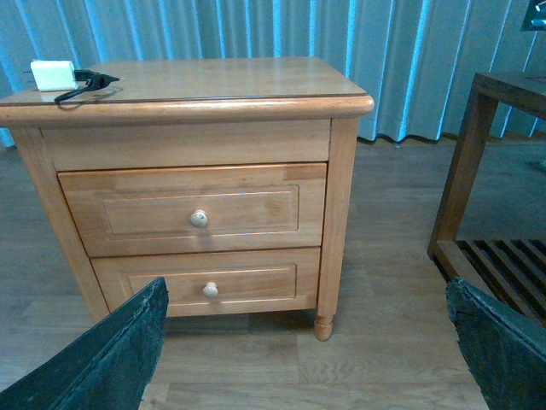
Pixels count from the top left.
### If this photo were printed and then turned round through a full circle, which side would the white charger be on, right or left?
Left.

### Sharing only one half of the picture, right or left, which half would mostly leave out the white charger?
Right.

### If claim one is that the white charger is narrower than the drawer at (258,207) and claim two is that the white charger is wider than the drawer at (258,207), which is mistaken, claim two or claim one?
Claim two.

